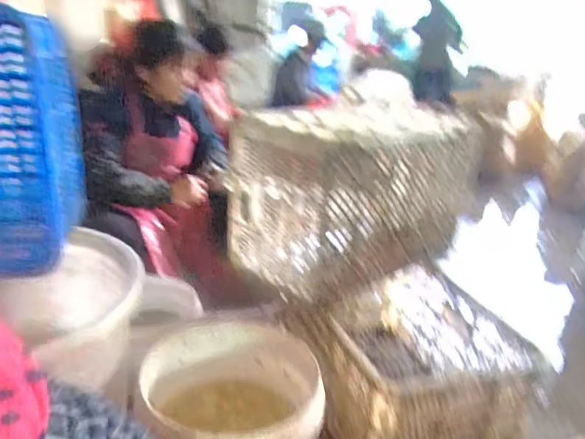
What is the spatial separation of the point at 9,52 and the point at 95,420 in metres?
0.748

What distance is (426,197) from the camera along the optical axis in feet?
4.161

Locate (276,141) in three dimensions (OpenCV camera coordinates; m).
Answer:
(-0.035, -0.173, 1.037)

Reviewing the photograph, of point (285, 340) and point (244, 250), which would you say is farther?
point (244, 250)

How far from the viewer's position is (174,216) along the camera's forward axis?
1606 mm

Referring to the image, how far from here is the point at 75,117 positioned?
88.3 centimetres

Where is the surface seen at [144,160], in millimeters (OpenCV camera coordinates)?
(-522, -207, 1644)

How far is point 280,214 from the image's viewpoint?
1103mm

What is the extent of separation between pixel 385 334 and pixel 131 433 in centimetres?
133.1

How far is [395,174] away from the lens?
1121 millimetres

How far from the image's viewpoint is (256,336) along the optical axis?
0.902 metres

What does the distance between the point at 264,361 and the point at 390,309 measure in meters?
0.714

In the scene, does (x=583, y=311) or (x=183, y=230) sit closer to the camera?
(x=183, y=230)

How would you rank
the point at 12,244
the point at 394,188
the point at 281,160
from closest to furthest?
1. the point at 12,244
2. the point at 281,160
3. the point at 394,188

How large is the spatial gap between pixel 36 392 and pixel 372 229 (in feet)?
3.110

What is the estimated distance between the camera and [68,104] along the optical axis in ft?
2.835

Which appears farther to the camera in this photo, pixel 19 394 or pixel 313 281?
pixel 313 281

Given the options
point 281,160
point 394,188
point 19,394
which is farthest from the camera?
point 394,188

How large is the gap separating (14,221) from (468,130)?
105.6 centimetres

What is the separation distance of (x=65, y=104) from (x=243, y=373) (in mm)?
613

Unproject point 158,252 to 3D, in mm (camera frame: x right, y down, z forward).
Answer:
(-442, 108, 1527)

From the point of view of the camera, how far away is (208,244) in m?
1.681

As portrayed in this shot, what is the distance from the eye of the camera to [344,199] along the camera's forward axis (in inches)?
40.54
